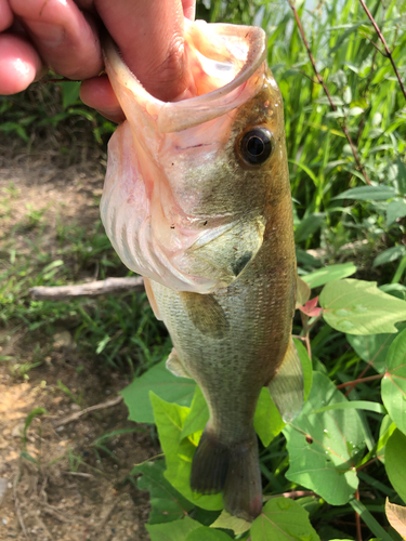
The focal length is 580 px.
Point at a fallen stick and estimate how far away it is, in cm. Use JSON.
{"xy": [89, 289], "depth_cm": 102.8}
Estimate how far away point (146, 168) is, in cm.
50.1
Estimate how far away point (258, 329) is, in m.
0.58
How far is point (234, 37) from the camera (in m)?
0.48
